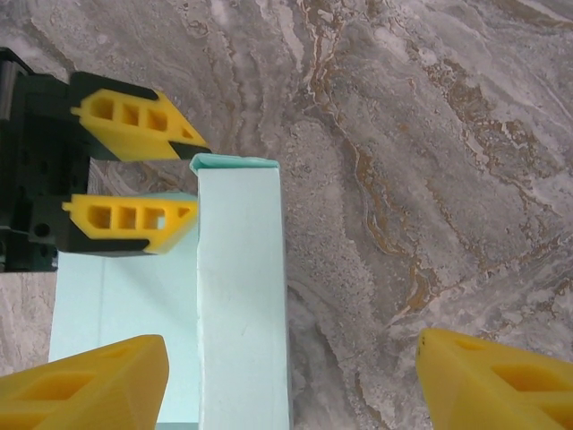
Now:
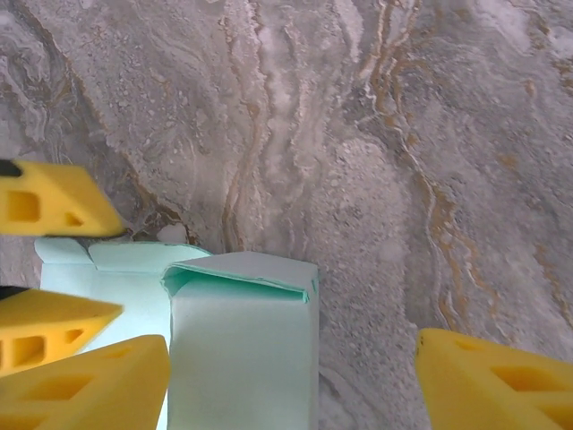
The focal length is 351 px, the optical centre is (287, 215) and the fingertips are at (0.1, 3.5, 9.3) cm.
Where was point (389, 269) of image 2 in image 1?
[332, 204]
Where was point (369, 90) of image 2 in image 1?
[310, 89]
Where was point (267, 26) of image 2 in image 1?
[238, 52]
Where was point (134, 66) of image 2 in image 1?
[139, 81]
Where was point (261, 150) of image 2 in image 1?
[237, 133]
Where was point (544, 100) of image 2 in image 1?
[421, 90]
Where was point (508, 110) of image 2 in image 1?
[400, 97]
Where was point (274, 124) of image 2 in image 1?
[245, 115]
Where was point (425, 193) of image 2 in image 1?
[352, 152]
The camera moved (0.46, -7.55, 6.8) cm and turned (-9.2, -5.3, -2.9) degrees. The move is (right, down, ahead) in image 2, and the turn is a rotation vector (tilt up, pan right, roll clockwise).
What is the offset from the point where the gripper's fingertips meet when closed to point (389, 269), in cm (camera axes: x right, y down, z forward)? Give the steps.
Same point in image 1: (332, 204)
Lens distortion: small
Without the rotation = (332, 204) rotated by (9.2, 5.3, 2.9) degrees = (369, 149)
Shift in y = 149 - 269 = -120 px
Pixels from centre = 149 - 215 = -66 px
Depth = (focal length × move down - pixels from centre × move ahead) / shift = (351 × (-7.55) - (-66) × 6.8) / (-120) = (-2650.05 - (-448.8)) / (-120) = -2201.25 / (-120) = 18.3 cm
Right of the camera = (x - centre x) × depth / focal length = (389 - 287) × 18.3 / 351 = 5.3 cm
Down from the camera = (y - centre y) × depth / focal length = (269 - 215) × 18.3 / 351 = 2.8 cm
From the fingertips = (right, down, depth) - fingertips = (5.3, 2.8, 18.3) - (0.1, 3.5, 9.3) = (5.2, -0.7, 9.0) cm
Would closing now pinch that exact spot? no
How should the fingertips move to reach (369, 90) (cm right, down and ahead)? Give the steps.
Same point in image 1: (310, 89)
Lens distortion: small
Without the rotation = (310, 89) rotated by (9.2, 5.3, 2.9) degrees = (354, 21)
Shift in y = 21 - 90 = -69 px
Pixels from centre = 21 - 215 = -194 px
Depth = (focal length × move down - pixels from centre × move ahead) / shift = (351 × (-7.55) - (-194) × 6.8) / (-69) = (-2650.05 - (-1319.2)) / (-69) = -1330.85 / (-69) = 19.3 cm
Right of the camera = (x - centre x) × depth / focal length = (369 - 287) × 19.3 / 351 = 4.5 cm
Down from the camera = (y - centre y) × depth / focal length = (90 - 215) × 19.3 / 351 = -6.9 cm
From the fingertips = (right, down, depth) - fingertips = (4.5, -6.9, 19.3) - (0.1, 3.5, 9.3) = (4.4, -10.4, 10.0) cm
Would closing now pinch that exact spot? no
